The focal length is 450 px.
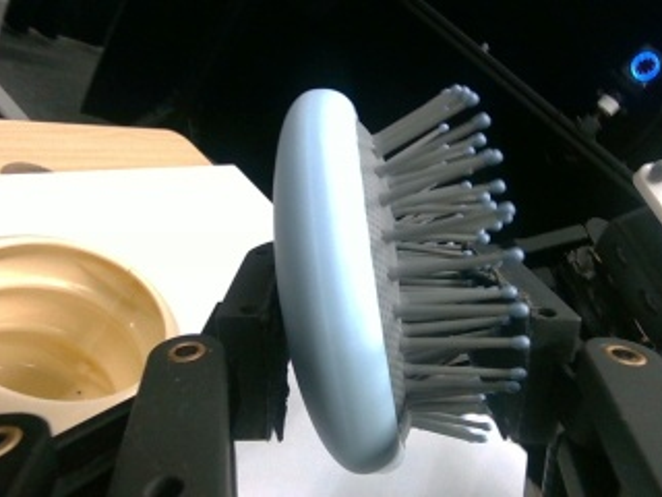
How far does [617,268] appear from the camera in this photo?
0.176m

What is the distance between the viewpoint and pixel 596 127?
1.087 m

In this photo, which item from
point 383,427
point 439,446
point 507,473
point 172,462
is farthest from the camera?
point 507,473

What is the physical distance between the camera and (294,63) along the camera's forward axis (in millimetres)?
1376

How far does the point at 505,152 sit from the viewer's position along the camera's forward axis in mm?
1188

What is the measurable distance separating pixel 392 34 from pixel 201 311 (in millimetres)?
1119

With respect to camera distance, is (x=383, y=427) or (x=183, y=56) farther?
(x=183, y=56)

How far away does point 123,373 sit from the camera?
22.0 centimetres

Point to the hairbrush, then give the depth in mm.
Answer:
(344,301), 69 mm

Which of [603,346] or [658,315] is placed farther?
[658,315]

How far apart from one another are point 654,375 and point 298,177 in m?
0.060

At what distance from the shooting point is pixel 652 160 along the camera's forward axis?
1074mm

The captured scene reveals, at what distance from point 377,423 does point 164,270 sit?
0.336 m

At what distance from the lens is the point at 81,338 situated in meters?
0.225

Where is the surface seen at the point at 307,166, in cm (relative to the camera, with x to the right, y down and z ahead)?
(-0.4, -1.3, 7.4)

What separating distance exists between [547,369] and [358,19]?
1.367m

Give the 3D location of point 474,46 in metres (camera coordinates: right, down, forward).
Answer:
(0.369, -0.518, 1.141)

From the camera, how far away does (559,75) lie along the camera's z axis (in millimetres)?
1120
